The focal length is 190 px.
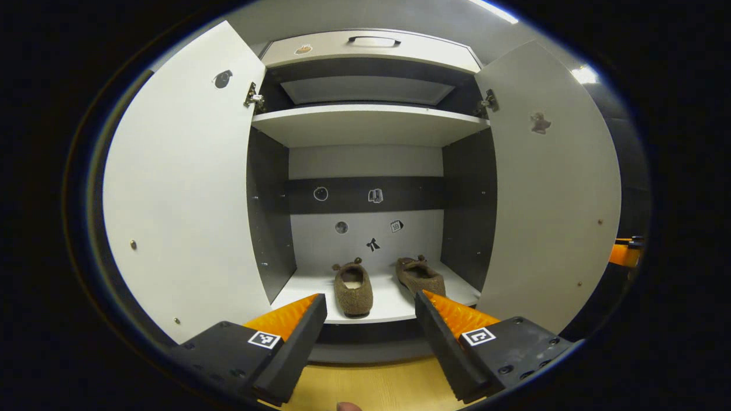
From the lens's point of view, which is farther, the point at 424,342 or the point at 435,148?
the point at 435,148

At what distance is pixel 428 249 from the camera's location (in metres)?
0.592

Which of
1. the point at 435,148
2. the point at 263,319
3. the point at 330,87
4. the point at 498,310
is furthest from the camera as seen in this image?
the point at 435,148

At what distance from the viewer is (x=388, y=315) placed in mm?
314

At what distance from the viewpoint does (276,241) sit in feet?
1.430

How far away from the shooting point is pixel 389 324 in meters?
0.474

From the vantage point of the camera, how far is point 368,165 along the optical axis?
0.559 meters

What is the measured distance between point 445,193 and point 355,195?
28.9 cm

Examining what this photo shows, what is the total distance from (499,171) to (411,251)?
15.77 inches

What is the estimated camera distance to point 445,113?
313 mm

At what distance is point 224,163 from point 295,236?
40.1 cm

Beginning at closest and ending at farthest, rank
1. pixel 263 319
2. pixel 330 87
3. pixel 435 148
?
pixel 263 319, pixel 330 87, pixel 435 148

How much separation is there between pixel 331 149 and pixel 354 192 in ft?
0.546

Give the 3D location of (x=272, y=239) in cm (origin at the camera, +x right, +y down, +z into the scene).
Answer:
(-22.6, 9.4, 40.6)

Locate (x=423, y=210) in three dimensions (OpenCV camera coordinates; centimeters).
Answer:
(18.8, 1.9, 58.4)

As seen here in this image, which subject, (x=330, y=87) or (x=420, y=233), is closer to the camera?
(x=330, y=87)

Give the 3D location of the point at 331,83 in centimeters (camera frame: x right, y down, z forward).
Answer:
(-9.6, -38.7, 41.0)

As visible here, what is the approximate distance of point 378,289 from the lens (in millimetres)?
431

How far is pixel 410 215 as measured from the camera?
0.583 metres

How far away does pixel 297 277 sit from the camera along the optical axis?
49.6 cm

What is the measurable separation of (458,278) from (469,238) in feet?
0.441

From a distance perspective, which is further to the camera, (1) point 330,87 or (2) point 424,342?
(1) point 330,87

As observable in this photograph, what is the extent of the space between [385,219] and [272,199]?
33.8 cm
